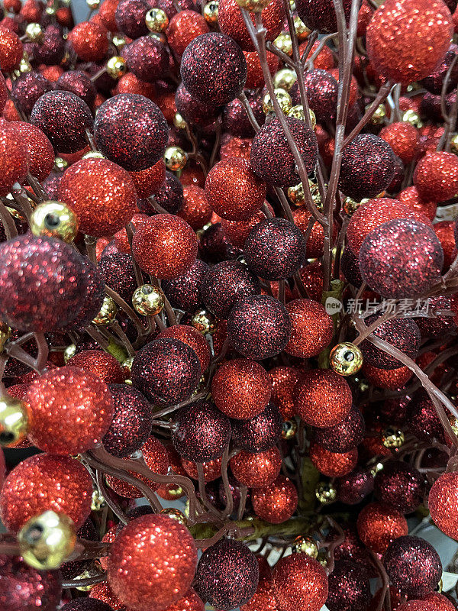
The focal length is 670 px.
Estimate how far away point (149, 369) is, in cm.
21.2
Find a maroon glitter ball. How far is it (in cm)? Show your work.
Location: (401, 259)
Opposite edges: (359, 268), (441, 250)
Span in pixels = √((441 − 359)² + (268 − 250)²) = 84 px
Real span ≈ 2.3 cm
Distance = focal length × real span / span in pixels = 670 × 2.3 / 84 = 18.3 cm
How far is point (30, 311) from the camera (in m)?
0.153
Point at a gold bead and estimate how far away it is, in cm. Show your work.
Location: (46, 540)
Opposite edges: (27, 563), (67, 516)
Span in pixels = √((67 − 27)² + (563 − 516)²) = 62 px
Real span ≈ 1.3 cm
Distance = focal length × real span / span in pixels = 670 × 1.3 / 62 = 14.0 cm
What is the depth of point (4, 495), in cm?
16.2
